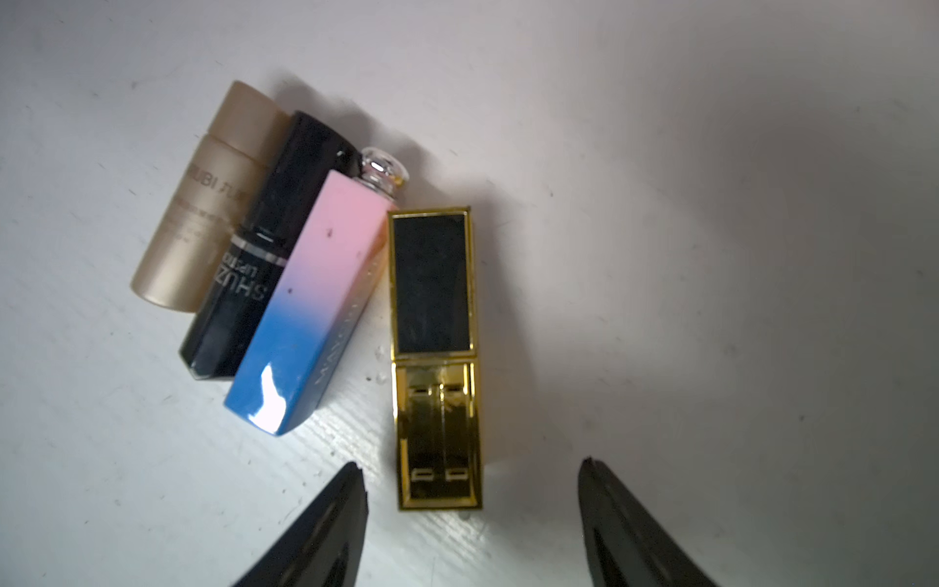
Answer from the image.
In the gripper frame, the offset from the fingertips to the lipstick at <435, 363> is 0.010 m left, 0.033 m up and 0.007 m forward.
